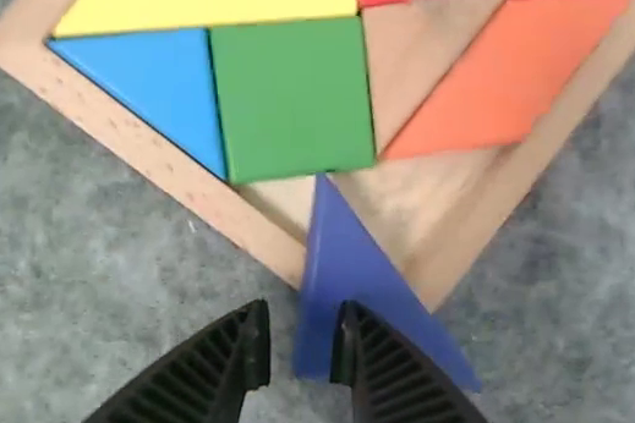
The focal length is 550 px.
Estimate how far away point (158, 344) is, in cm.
14.3
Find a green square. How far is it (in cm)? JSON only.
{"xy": [291, 78], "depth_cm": 13.0}
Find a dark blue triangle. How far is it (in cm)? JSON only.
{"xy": [349, 268], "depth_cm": 13.6}
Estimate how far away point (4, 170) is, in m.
0.13
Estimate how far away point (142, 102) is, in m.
0.13
